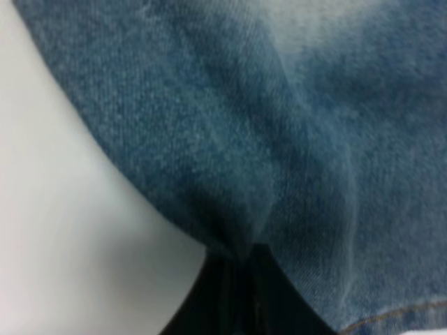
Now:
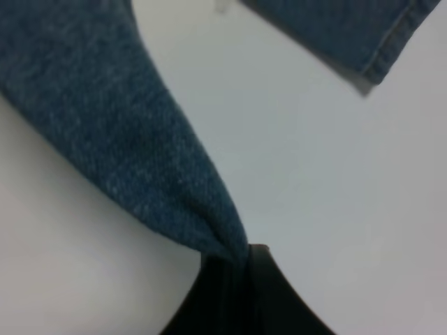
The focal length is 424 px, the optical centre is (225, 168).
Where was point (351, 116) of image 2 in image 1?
out of view
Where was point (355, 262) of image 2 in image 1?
out of view
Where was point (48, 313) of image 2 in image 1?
out of view
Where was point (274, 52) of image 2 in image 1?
out of view
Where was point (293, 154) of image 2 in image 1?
out of view
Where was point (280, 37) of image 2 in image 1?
out of view
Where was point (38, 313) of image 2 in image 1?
out of view
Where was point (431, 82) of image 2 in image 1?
out of view
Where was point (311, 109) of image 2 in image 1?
out of view
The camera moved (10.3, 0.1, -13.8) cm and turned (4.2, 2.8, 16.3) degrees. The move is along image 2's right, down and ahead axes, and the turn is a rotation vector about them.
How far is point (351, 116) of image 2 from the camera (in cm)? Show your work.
Match in image 1: out of view, so can't triangulate
Depth: about 34.1 cm
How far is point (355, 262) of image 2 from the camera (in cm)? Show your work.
Match in image 1: out of view, so can't triangulate
Depth: about 38.6 cm
